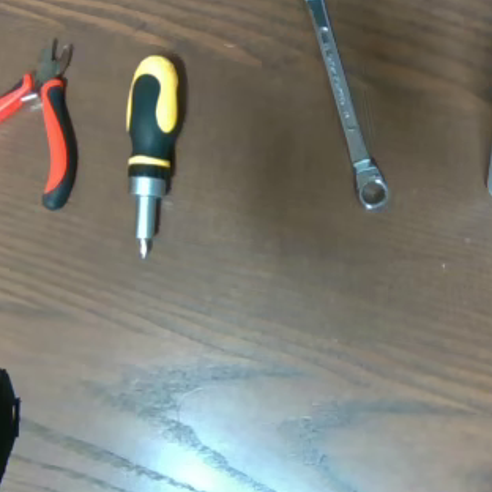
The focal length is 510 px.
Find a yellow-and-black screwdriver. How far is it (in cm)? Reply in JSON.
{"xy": [152, 123], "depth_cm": 30.0}
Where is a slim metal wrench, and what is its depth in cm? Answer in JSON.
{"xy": [372, 188], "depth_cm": 31.6}
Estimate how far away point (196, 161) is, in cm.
32.2
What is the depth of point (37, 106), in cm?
32.9
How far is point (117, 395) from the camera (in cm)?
30.3
